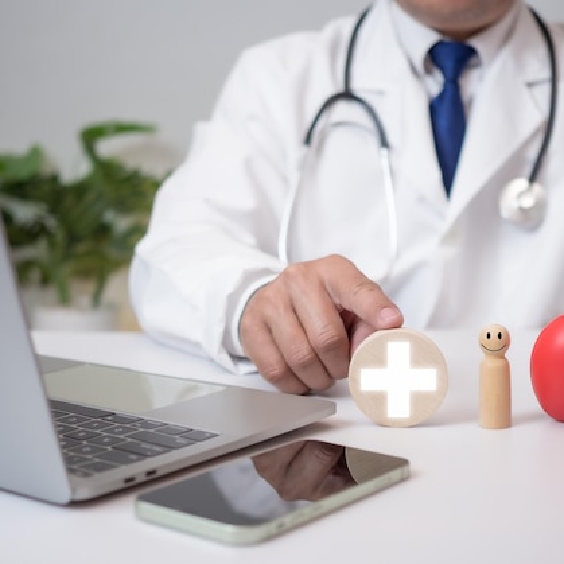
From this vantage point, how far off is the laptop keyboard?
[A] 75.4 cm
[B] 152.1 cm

[A]

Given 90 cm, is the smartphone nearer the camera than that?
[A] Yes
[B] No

[A]

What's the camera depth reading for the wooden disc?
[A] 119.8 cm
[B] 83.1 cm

[B]

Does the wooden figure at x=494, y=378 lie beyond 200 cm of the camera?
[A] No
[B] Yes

[A]

